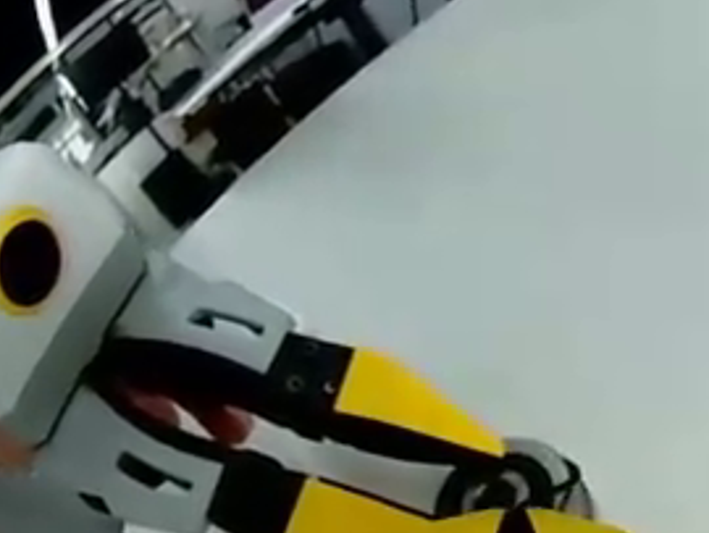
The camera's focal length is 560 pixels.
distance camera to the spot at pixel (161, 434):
5.7 inches
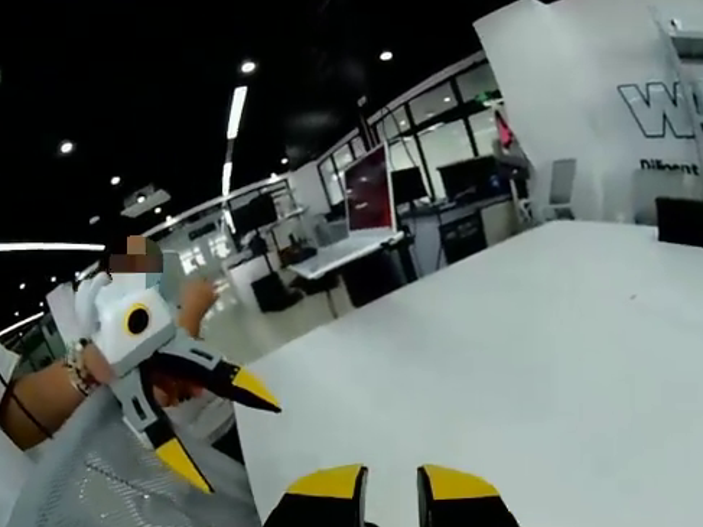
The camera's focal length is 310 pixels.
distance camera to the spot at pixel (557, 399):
9.1 inches
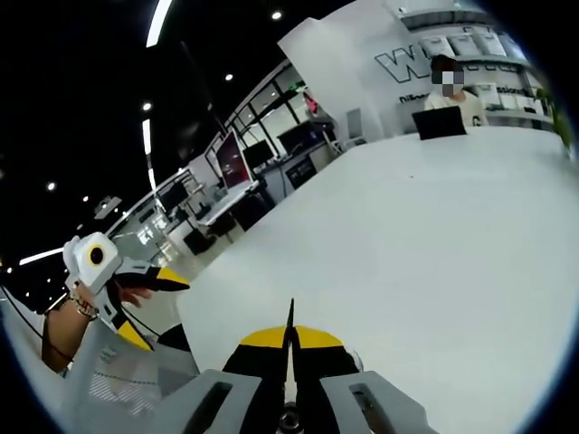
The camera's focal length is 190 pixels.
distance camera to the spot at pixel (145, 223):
152.9 inches
